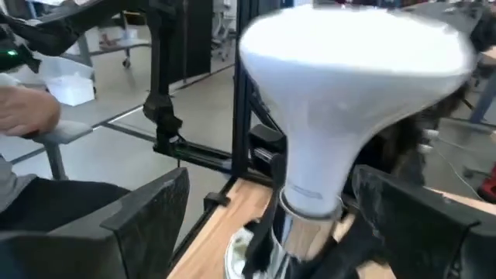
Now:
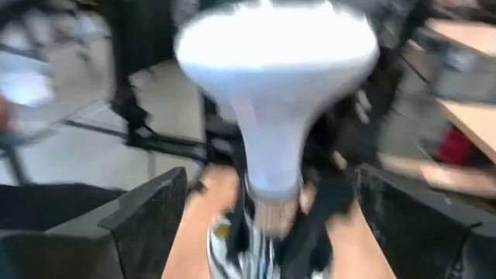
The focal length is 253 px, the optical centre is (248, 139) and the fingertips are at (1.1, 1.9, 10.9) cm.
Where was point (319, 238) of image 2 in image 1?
[348, 274]
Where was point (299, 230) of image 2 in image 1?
[327, 259]
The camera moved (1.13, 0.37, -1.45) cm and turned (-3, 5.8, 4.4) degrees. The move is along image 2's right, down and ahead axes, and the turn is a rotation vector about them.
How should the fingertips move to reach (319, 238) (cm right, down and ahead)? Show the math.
Same point in image 1: (348, 274)
Lens distortion: small
Without the rotation = (348, 274) rotated by (3, -5.8, -4.4) degrees = (326, 247)
Shift in y = 247 - 238 = 9 px, too small to triangulate
Depth ≈ 16.7 cm
Right of the camera = (x - centre x) * depth / focal length = (319 - 248) * 16.7 / 253 = 4.7 cm
Down from the camera = (y - centre y) * depth / focal length = (238 - 139) * 16.7 / 253 = 6.5 cm
Offset = (right, down, depth) - fingertips = (4.7, 6.5, 16.7) - (1.1, 1.9, 10.9) = (3.6, 4.6, 5.8) cm
Between the fingers? no
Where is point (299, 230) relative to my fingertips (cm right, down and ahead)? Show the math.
Same point in image 1: (327, 259)
Lens distortion: small
Without the rotation = (327, 259) rotated by (3, -5.8, -4.4) degrees = (306, 235)
Shift in x = 306 - 299 = 7 px, too small to triangulate
Depth ≈ 17.3 cm
Right of the camera = (x - centre x) * depth / focal length = (299 - 248) * 17.3 / 253 = 3.5 cm
Down from the camera = (y - centre y) * depth / focal length = (230 - 139) * 17.3 / 253 = 6.2 cm
Offset = (right, down, depth) - fingertips = (3.5, 6.2, 17.3) - (1.1, 1.9, 10.9) = (2.4, 4.3, 6.4) cm
Between the fingers? no
